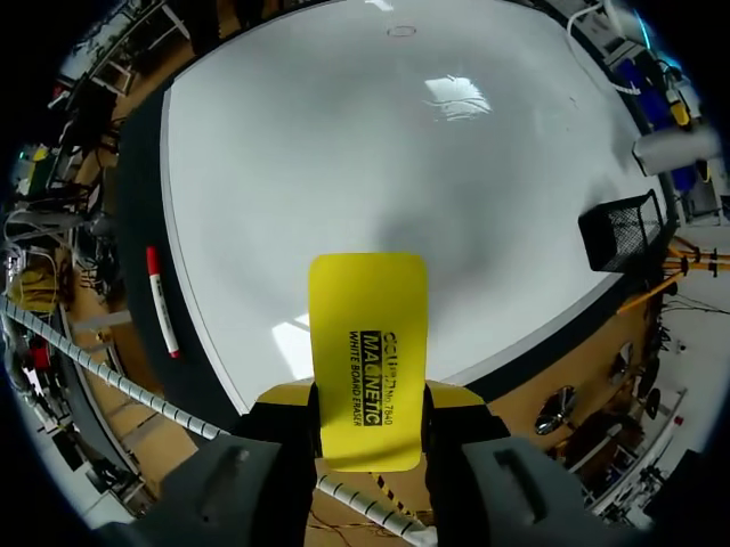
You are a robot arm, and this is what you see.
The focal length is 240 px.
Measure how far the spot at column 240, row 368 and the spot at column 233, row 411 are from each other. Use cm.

7.0

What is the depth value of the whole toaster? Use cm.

no whole toaster in view

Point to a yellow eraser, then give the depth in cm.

column 368, row 342, 8.8 centimeters

